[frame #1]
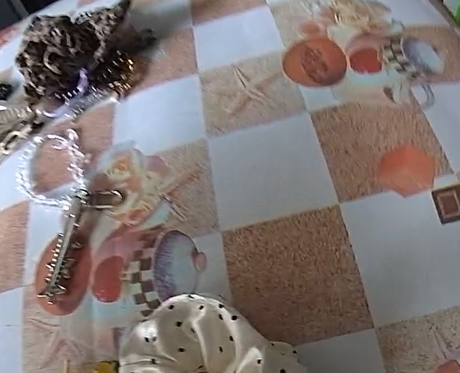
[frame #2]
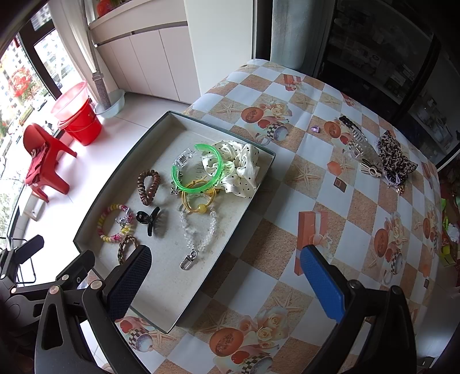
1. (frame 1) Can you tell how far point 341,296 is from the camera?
18.2 centimeters
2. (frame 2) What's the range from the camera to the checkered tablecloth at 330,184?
26.3 centimeters
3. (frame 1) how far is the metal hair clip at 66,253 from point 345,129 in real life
18.2 centimeters
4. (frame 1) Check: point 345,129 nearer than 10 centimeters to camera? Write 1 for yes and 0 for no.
0
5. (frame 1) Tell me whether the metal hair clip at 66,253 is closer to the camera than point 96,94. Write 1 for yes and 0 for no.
1
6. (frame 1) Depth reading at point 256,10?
34.5 centimeters
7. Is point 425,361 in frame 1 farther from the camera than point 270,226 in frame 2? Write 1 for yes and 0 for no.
0
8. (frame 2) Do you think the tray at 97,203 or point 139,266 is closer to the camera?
point 139,266
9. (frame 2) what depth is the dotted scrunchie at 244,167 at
22.4 centimeters
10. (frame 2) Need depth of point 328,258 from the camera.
22.0 centimeters
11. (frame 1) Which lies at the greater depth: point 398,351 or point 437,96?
point 437,96
